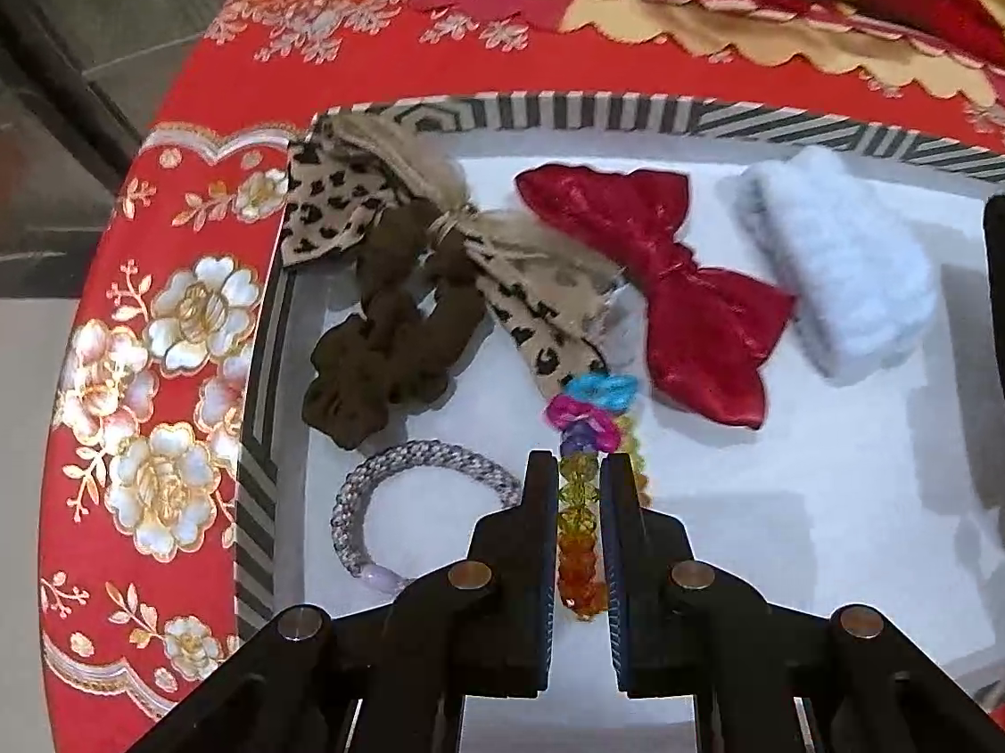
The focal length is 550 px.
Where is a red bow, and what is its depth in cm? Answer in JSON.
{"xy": [717, 323], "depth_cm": 17.0}
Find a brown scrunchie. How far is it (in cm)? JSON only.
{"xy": [391, 356], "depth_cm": 16.7}
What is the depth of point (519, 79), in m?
0.24
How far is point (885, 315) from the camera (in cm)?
16.6
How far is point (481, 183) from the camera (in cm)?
21.1
